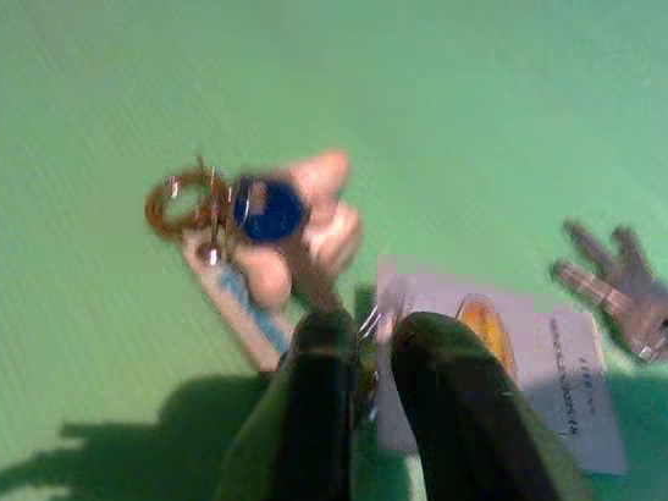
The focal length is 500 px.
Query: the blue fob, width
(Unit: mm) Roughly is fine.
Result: 19
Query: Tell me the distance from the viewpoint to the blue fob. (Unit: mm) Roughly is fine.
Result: 129
